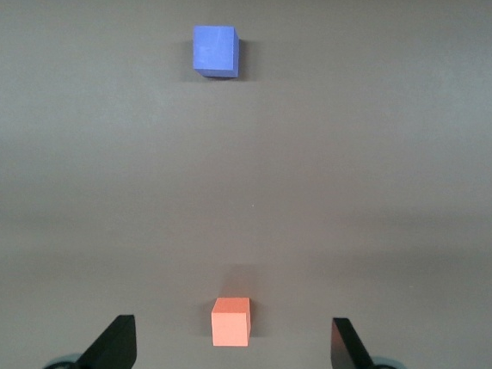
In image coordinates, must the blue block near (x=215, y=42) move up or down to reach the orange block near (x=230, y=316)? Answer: down
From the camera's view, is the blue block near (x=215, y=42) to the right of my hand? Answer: nope
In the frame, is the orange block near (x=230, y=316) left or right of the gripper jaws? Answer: left
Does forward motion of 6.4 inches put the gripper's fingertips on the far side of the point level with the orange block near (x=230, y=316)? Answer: nope
